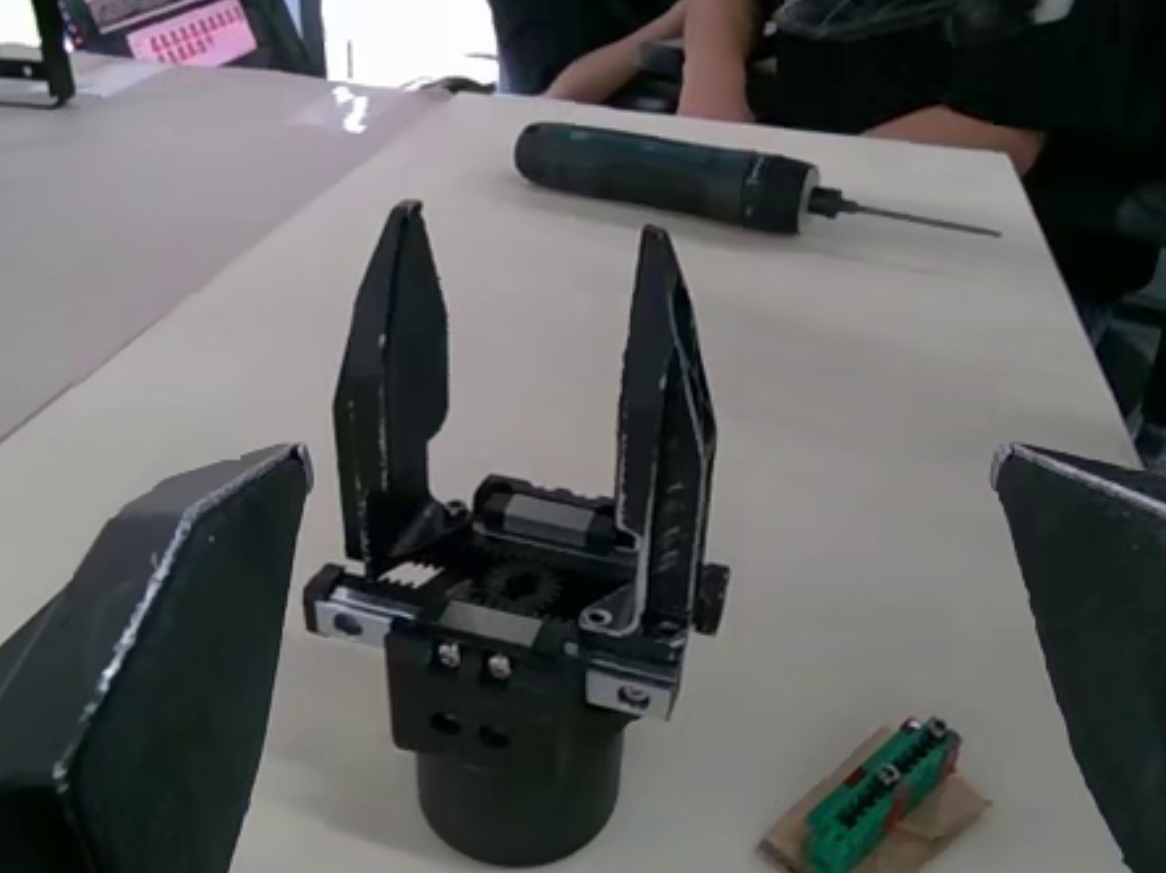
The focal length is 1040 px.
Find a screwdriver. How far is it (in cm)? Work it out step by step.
Pixel: (728, 184)
Opposite edges: (515, 150), (997, 231)
Span in pixels = √((997 - 515)² + (231 - 150)²) = 489 px
Actual span ≈ 27.5 cm
Distance = focal length · actual span / span in pixels = 1040 · 27.5 / 489 = 58.5 cm
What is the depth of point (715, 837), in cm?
23.9
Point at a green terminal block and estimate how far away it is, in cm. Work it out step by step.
Pixel: (916, 759)
Opposite edges: (855, 775), (899, 819)
Span in pixels = √((899 - 855)² + (819 - 775)²) = 62 px
Actual span ≈ 1.4 cm
Distance = focal length · actual span / span in pixels = 1040 · 1.4 / 62 = 23.5 cm
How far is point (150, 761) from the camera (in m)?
0.067
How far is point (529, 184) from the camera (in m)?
0.612
